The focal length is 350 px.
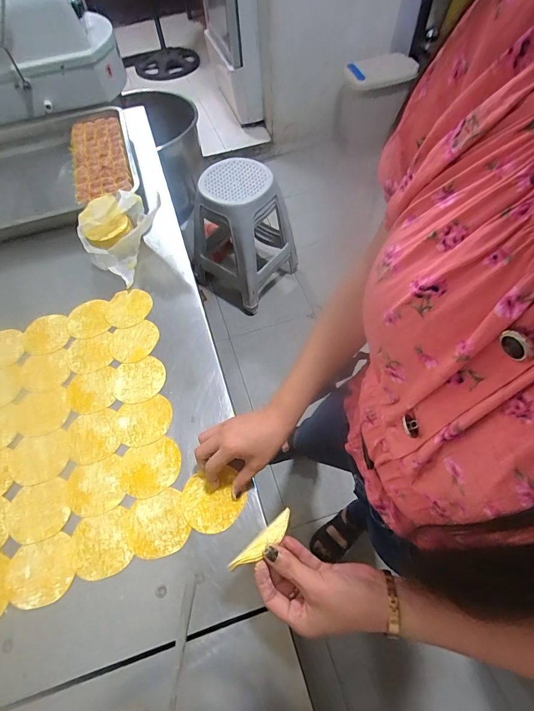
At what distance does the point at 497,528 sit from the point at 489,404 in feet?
0.22

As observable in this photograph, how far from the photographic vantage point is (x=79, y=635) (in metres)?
0.39

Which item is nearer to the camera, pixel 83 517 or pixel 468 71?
pixel 468 71

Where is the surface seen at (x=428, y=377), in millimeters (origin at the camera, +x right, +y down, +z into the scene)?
(100, 14, 220)

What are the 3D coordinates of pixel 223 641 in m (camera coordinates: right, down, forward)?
(-0.051, 0.334, 0.410)

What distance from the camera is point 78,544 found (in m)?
0.44

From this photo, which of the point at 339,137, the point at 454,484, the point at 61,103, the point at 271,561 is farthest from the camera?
the point at 339,137

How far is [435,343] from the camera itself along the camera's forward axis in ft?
0.69

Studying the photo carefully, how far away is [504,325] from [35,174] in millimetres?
1099

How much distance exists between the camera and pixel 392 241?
0.24 m

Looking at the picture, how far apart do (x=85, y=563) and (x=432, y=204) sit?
518 mm

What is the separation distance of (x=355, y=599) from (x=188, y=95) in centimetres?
290.5

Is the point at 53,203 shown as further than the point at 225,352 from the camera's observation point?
No

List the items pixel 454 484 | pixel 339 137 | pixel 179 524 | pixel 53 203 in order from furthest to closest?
pixel 339 137, pixel 53 203, pixel 179 524, pixel 454 484

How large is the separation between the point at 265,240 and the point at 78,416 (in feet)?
3.95

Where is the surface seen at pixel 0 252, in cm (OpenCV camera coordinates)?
(-53.5, -20.7, 69.5)

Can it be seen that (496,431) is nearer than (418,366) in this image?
Yes

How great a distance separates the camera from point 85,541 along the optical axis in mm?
439

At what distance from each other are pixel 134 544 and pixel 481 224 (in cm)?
47.9

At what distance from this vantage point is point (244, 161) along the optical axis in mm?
1295

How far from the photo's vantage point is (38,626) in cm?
39.6

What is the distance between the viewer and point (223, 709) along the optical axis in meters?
0.37

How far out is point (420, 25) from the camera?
165.1 centimetres
